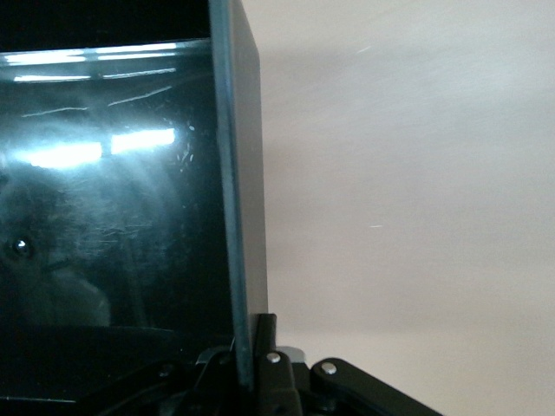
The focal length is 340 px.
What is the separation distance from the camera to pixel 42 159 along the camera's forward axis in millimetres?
201

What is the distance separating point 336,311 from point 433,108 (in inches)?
8.37

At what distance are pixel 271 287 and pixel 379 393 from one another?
245mm

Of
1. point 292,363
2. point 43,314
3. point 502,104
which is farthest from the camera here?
point 502,104

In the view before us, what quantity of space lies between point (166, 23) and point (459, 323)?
0.361m

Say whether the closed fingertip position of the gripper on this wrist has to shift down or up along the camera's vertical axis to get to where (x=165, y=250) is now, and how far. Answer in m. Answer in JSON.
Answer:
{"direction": "up", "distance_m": 0.034}

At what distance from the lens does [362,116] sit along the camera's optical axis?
11.59 inches

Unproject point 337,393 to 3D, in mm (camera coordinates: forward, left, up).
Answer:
(99, -17, -55)

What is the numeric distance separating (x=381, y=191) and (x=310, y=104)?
10.2 cm

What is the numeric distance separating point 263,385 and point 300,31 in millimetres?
272

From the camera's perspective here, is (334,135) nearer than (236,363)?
No

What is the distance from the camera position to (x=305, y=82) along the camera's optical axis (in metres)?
0.290

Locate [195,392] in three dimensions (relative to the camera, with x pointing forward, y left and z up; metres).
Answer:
(0.092, 0.023, -0.051)

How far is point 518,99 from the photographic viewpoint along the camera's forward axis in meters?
0.285

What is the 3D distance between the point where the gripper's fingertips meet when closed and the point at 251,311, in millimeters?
52

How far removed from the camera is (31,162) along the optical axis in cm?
20.3

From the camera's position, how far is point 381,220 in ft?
1.038

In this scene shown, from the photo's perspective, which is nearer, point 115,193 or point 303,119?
point 115,193

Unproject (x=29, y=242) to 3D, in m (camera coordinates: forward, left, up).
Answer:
(0.214, 0.161, -0.021)

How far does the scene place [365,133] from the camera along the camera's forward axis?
0.977 feet

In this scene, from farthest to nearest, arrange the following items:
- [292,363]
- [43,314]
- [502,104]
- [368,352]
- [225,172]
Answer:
[368,352] > [502,104] > [43,314] > [292,363] > [225,172]

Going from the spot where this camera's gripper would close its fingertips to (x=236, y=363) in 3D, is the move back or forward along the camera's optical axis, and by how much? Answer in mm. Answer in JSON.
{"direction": "back", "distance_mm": 50}

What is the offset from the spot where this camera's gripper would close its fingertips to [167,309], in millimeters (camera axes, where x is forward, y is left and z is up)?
(51, 61, -5)

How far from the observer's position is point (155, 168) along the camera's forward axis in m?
0.199

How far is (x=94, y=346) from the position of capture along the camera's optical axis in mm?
218

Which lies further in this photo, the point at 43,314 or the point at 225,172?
the point at 43,314
